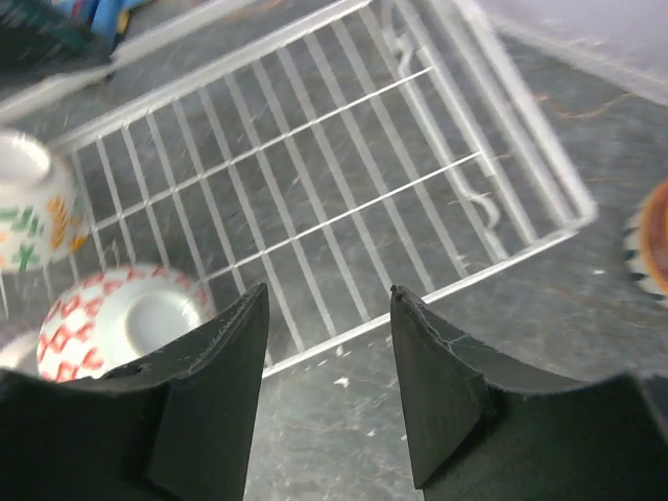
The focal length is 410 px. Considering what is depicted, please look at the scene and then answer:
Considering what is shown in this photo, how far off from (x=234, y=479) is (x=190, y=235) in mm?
316

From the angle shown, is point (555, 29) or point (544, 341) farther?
point (555, 29)

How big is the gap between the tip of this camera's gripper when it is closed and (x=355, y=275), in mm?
206

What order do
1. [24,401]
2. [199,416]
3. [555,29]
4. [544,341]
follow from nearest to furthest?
[24,401] → [199,416] → [544,341] → [555,29]

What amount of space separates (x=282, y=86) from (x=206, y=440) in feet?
1.261

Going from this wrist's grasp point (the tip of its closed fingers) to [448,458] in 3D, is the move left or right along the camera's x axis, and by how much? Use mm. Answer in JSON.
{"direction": "right", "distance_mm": 24}

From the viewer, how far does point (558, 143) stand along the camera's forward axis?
35.4cm

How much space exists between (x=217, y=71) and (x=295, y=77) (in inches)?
3.30

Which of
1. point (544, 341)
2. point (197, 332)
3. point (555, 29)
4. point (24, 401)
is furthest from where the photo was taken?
point (555, 29)

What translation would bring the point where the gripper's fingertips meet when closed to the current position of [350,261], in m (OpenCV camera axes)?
(0.016, -0.008, 0.208)

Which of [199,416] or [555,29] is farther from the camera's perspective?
[555,29]

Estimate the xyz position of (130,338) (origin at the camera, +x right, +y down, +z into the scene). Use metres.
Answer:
(-0.116, 0.050, 0.232)

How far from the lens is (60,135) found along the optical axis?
0.425 m

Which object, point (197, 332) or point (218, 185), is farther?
point (218, 185)

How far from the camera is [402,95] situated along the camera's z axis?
38.3 cm

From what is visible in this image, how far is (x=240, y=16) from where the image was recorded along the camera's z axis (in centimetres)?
42.5

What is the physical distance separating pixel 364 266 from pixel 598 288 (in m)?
0.190

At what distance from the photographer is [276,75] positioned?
405 millimetres

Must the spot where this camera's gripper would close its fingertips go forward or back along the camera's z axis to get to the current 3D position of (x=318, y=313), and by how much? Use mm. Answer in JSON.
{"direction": "forward", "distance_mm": 203}

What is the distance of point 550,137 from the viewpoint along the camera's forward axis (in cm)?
35.6

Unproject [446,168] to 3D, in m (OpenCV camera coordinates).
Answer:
(0.100, -0.074, 0.362)

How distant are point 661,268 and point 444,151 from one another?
0.605 ft

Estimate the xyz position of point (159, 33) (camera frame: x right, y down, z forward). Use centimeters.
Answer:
(-18.8, -23.5, 43.5)

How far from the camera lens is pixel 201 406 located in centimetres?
7.2

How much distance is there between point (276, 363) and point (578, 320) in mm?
250

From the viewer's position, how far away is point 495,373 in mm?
73

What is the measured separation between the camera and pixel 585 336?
0.321 meters
